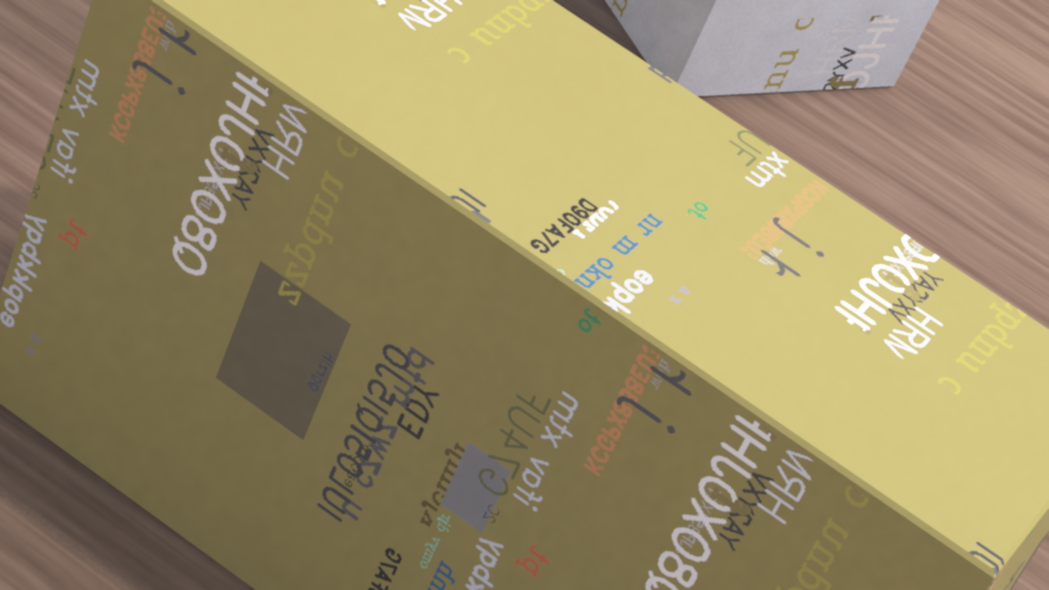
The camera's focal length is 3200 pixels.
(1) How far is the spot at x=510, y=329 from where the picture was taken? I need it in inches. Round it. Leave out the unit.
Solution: 21
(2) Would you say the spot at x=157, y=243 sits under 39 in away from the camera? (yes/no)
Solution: yes
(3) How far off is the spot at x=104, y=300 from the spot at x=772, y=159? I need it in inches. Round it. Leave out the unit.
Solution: 5
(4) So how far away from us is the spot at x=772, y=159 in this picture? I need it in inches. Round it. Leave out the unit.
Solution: 22
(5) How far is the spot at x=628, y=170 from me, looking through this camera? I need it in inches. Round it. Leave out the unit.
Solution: 22
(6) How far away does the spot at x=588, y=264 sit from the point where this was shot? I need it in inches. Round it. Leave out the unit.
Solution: 21
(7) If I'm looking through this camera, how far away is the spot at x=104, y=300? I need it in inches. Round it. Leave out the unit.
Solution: 23
